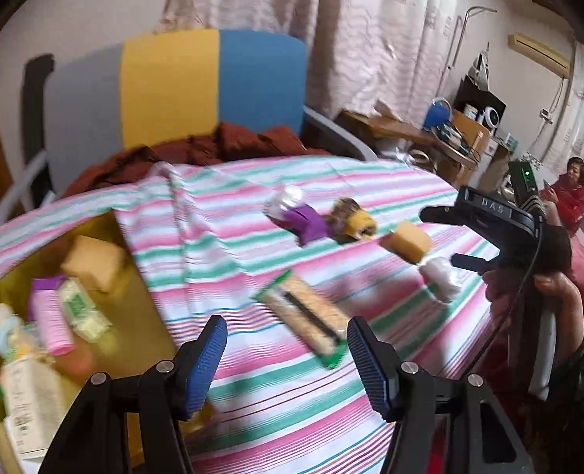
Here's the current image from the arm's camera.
Please tell me the depth of the snack bar at pixel (303,317) as seen from the camera. Answer in cm.
23.0
Figure out the depth difference between the striped tablecloth at pixel (370,184) and the closer spot at pixel (458,335)
Answer in cm.
25.9
How much distance separates the camera from the gold tray at pixel (150,294) (cm)?
22.9
What's the depth of the spot at pixel (297,400) in this frame (cm)?
17.8
dist the gold tray at pixel (150,294) to the snack bar at pixel (303,317) (cm)?
17.0
